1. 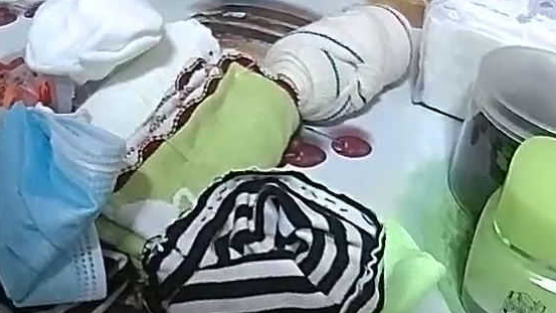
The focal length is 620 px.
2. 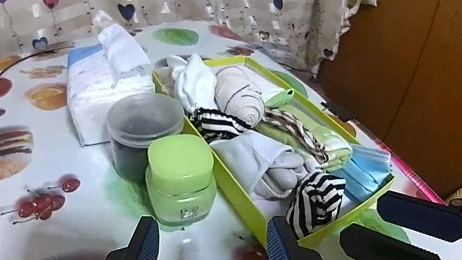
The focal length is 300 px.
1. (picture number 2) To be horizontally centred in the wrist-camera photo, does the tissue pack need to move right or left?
right
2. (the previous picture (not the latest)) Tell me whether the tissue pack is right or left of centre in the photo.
right
